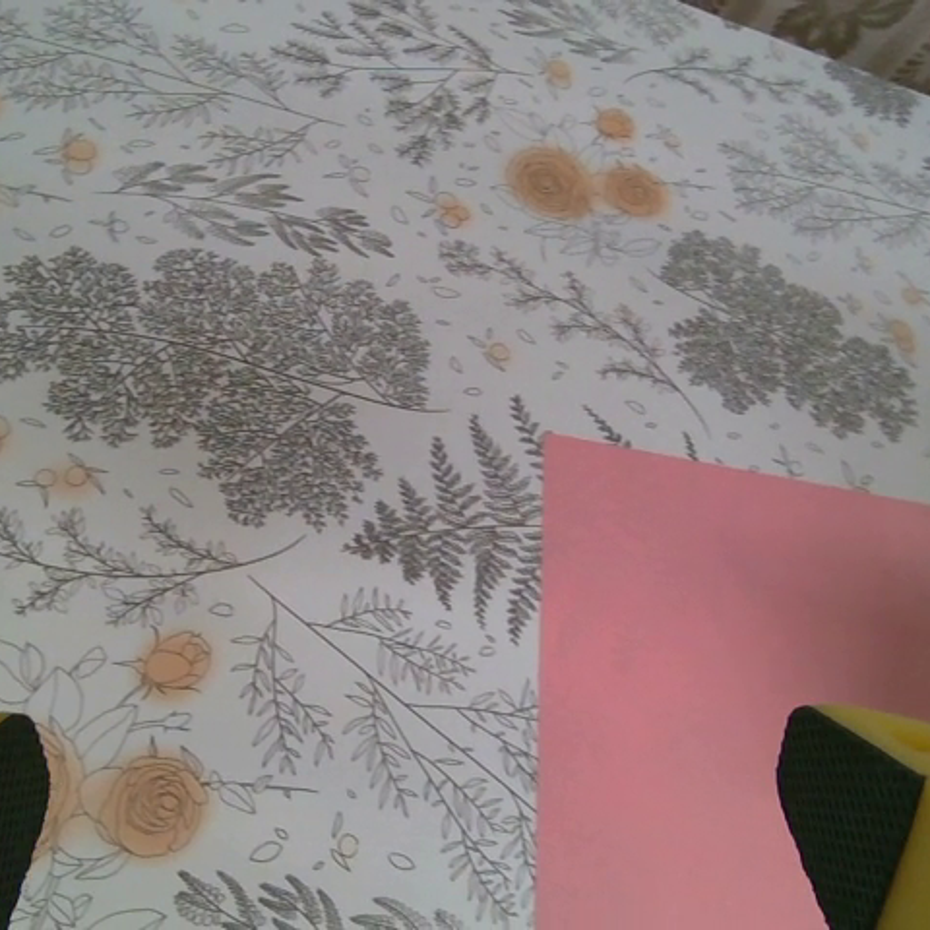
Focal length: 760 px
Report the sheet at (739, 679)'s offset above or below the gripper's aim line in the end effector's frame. down by 11.3 cm
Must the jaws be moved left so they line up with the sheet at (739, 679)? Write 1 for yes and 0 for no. 0
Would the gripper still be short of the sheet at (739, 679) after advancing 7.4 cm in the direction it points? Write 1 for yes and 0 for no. 1
